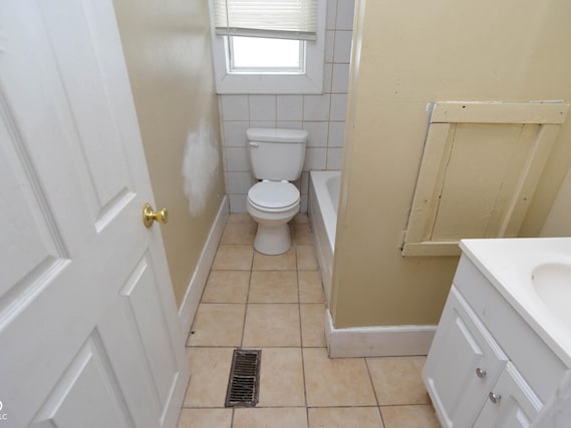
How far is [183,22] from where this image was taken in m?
1.54

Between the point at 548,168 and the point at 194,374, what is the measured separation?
160cm

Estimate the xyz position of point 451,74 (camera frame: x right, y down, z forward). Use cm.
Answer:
(49, -41, 95)

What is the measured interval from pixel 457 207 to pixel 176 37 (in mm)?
1395

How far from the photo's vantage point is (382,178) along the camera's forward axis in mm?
1098

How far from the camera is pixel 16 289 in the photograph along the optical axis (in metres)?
0.46

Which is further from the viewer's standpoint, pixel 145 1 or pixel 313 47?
pixel 313 47

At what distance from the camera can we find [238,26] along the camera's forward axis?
2.02 m

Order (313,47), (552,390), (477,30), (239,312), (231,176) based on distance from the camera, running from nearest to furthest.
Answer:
(552,390), (477,30), (239,312), (313,47), (231,176)

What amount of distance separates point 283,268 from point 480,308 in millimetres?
1326

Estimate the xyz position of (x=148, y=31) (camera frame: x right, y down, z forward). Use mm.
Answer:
(-509, -675, 1167)

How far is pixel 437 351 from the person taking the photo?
3.63ft

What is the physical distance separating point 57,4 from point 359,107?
30.0 inches

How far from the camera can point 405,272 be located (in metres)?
1.30

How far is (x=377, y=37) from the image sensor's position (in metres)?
0.89

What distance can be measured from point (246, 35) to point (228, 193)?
115 cm

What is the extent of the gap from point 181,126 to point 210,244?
2.70 feet

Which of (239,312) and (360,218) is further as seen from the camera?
(239,312)

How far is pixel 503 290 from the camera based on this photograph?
2.49 feet

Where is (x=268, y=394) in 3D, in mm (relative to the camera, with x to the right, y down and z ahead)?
(-72, 754, 1326)

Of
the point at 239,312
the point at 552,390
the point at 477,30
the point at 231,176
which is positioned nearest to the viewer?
the point at 552,390

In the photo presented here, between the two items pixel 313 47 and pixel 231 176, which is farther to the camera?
pixel 231 176

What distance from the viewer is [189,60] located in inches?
64.2
